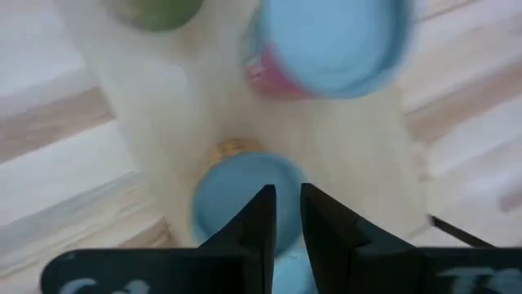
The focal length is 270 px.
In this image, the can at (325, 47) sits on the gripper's right.
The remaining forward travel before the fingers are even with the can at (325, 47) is 0.018 meters.
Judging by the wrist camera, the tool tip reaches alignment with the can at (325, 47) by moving up.
